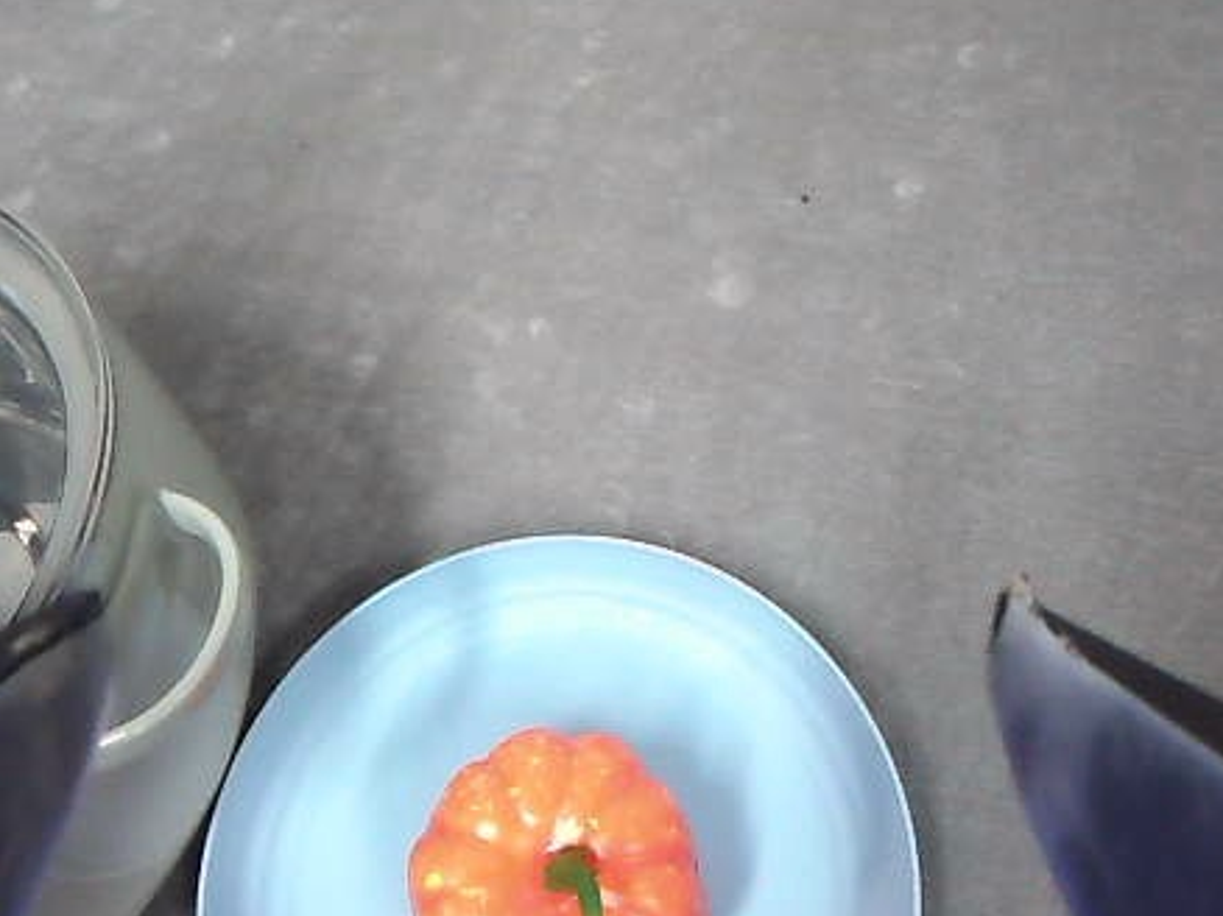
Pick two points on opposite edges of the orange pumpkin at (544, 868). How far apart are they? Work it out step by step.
Physical span ≈ 7.2 cm
Opposite edges: (411, 892), (691, 842)
Span in pixels = sqrt((691 - 411)^2 + (892 - 842)^2) = 284 px
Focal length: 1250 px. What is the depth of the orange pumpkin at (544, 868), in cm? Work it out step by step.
Depth = focal length * physical span / span in pixels = 1250 * 7.2 / 284 = 31.7 cm
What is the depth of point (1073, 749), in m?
0.11
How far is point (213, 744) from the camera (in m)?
0.36
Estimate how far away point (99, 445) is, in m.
0.31
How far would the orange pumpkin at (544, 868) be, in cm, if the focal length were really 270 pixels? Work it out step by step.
Depth = focal length * physical span / span in pixels = 270 * 7.2 / 284 = 6.8 cm
